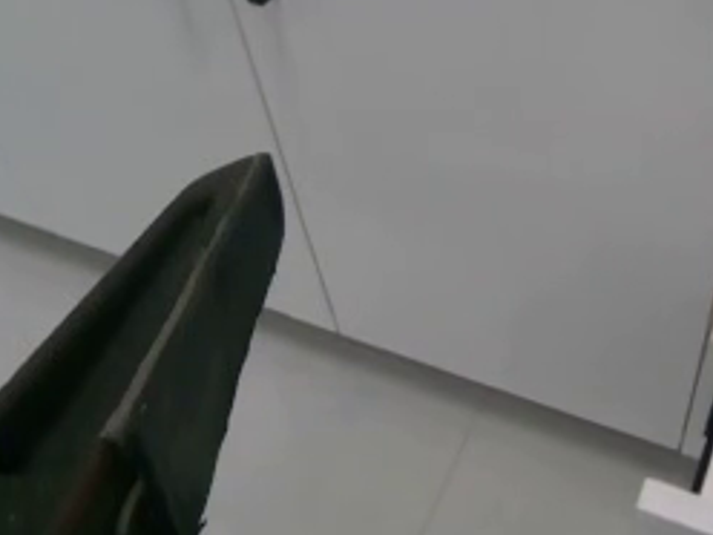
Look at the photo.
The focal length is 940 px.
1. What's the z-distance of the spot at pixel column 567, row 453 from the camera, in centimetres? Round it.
It's 100 centimetres away.
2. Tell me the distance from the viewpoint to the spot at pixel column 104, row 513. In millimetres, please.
Around 87 millimetres.
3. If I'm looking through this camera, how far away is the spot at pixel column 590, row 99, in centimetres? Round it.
I'd say 59 centimetres.
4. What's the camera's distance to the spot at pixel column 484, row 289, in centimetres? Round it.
83 centimetres from the camera.
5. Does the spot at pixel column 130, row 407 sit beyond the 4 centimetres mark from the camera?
yes
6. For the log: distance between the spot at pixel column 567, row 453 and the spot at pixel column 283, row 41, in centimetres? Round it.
About 55 centimetres.
